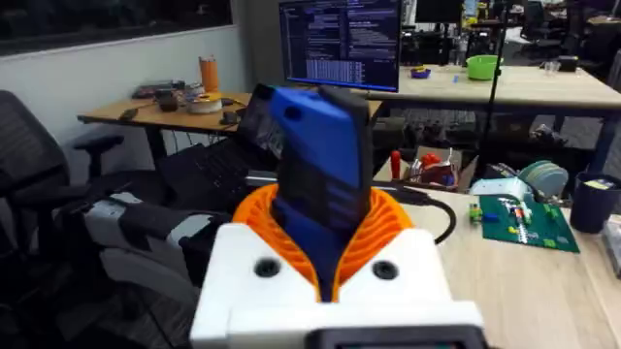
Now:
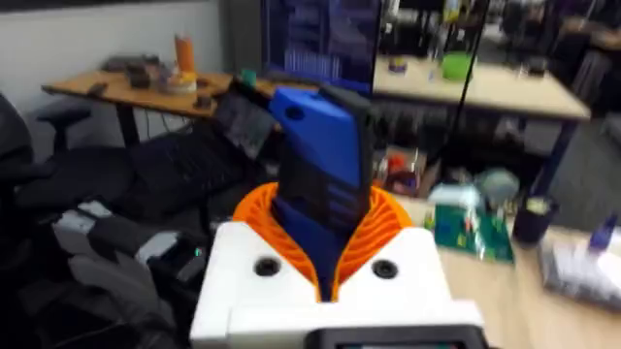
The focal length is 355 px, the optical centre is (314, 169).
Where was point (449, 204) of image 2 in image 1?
[494, 195]
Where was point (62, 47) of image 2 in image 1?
[95, 78]
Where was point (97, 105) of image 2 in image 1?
[128, 129]
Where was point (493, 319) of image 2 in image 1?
[563, 309]
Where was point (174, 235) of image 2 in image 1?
[207, 217]
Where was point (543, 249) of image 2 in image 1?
[612, 233]
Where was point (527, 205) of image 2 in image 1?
[585, 183]
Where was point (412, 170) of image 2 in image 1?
[448, 166]
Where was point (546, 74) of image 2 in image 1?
[578, 70]
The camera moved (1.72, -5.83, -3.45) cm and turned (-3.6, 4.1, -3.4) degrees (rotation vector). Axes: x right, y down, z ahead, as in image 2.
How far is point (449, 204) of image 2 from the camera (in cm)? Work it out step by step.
In image 1: (494, 195)
Lens distortion: small
With the camera's turn undone = (494, 195) rotated by (3.6, -4.1, 3.4) degrees = (461, 182)
Disparity in y = 182 - 204 = -22 px
Pixels from centre = 182 - 169 = 13 px
Depth = (focal length × move down - pixels from centre × move ahead) / disparity = (355 × (-5.83) - 13 × (-3.45)) / (-22) = (-2069.65 - (-44.85)) / (-22) = -2024.8 / (-22) = 92.0 cm
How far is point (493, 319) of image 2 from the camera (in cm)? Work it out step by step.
In image 1: (563, 309)
Lens distortion: small
With the camera's turn undone = (563, 309) rotated by (3.6, -4.1, 3.4) degrees = (514, 291)
Disparity in y = 291 - 319 = -28 px
Pixels from centre = 291 - 169 = 122 px
Depth = (focal length × move down - pixels from centre × move ahead) / disparity = (355 × (-5.83) - 122 × (-3.45)) / (-28) = (-2069.65 - (-420.9)) / (-28) = -1648.75 / (-28) = 58.9 cm
